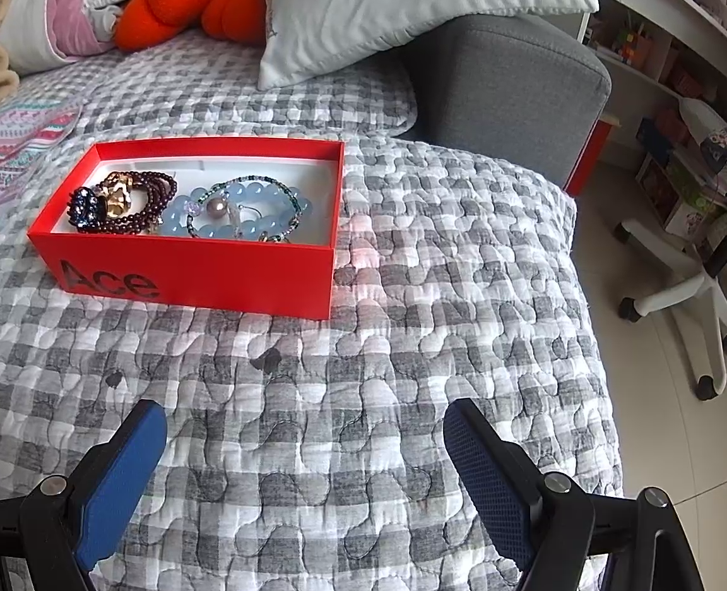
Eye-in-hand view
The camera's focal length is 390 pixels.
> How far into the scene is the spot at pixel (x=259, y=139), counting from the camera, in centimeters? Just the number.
22.0
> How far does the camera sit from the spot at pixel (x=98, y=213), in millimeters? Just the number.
179
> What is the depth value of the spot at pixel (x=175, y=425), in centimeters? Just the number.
16.5
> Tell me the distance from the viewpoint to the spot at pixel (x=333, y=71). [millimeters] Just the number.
457
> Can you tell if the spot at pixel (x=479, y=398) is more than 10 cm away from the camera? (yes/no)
Yes.
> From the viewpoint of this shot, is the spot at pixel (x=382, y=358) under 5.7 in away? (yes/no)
No.
